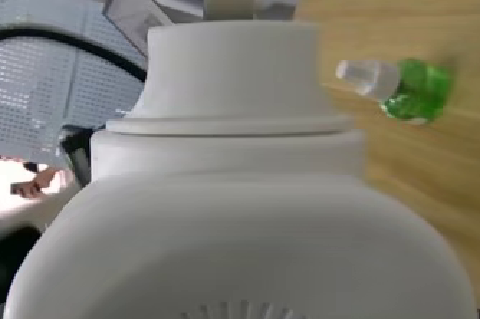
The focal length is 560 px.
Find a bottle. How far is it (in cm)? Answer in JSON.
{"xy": [411, 89], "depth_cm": 42.1}
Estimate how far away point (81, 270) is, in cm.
6.3
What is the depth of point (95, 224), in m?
0.064
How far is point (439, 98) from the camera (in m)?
0.424
